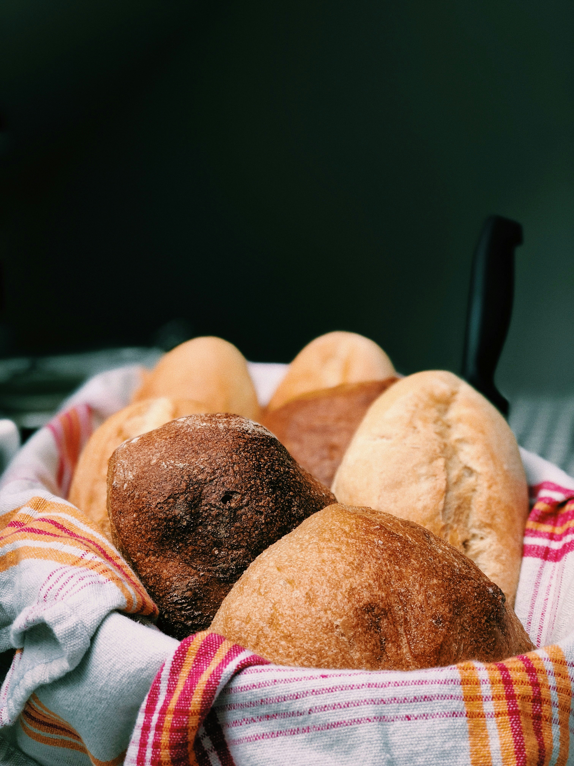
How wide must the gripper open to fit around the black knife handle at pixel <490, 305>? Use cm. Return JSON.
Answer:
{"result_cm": 2.4}
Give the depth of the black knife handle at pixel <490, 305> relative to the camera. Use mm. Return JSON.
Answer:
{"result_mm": 485}
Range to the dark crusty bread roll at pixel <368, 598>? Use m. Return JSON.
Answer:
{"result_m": 0.289}
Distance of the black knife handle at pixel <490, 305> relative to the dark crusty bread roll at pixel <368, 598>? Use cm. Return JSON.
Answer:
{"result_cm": 24.4}
